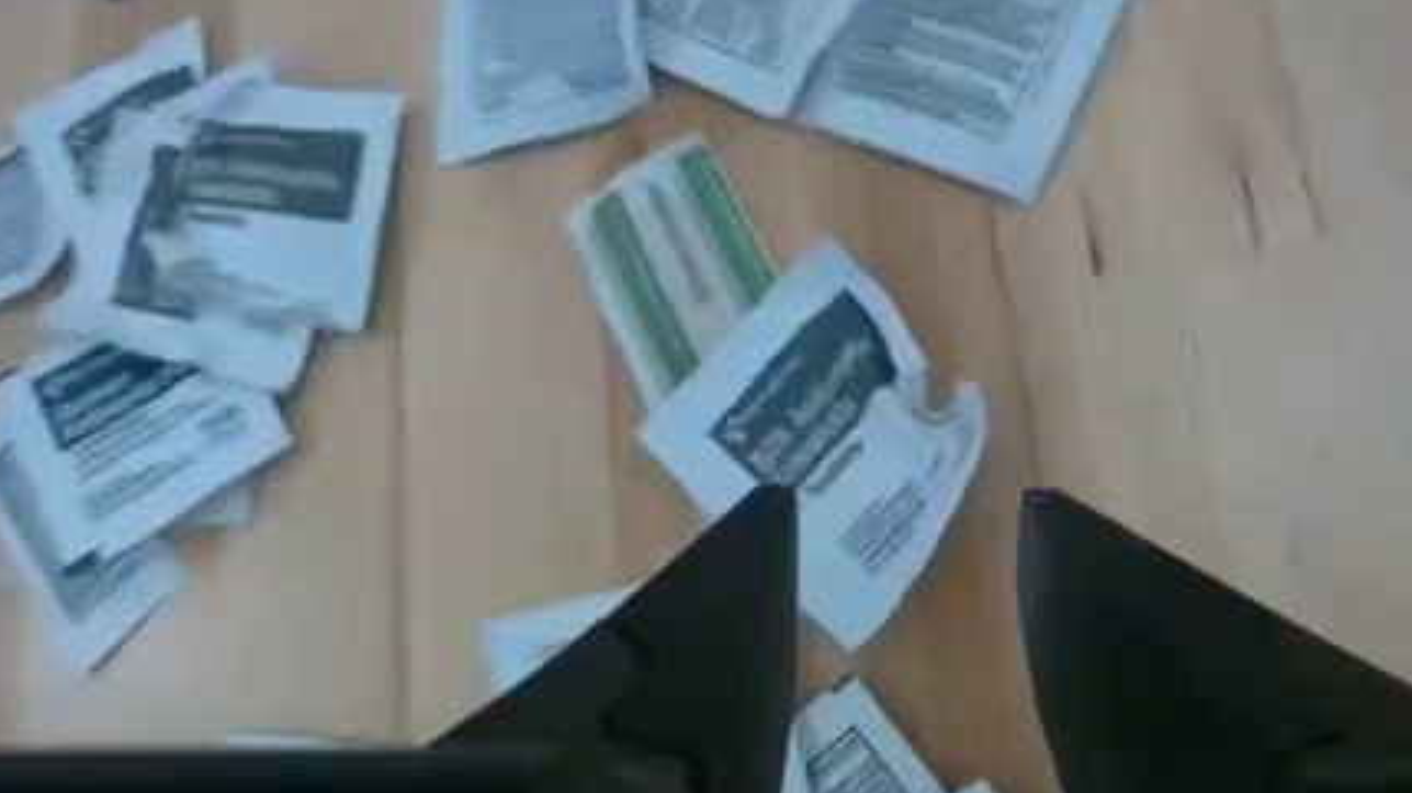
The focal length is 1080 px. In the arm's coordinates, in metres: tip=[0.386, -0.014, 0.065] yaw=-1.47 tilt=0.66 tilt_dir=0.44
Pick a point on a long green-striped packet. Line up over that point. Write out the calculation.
Long green-striped packet: pixel (663, 231)
Where the gripper would land: (984, 569)
Error right in the picture ≈ -0.058 m
Error up in the picture ≈ 0.064 m
Picture right, in the arm's axes = (cos(yaw), sin(yaw)) = (cos(-1.47), sin(-1.47)) = (0.101, -0.995)
Picture up, in the arm's axes = (-sin(yaw), cos(yaw)) = (0.995, 0.101)
Move = error right * picture right + error up * picture up = -0.058 * (0.101, -0.995) + 0.064 * (0.995, 0.101) = (0.058, 0.064) m
New position = tip + move = (0.386, -0.014) + (0.058, 0.064) = (0.444, 0.050) m
Distance to move = sqrt(0.058^2 + 0.064^2) = 0.086 m
Already lined up (within 0.02 m)? 0.086 >= 0.02, so no
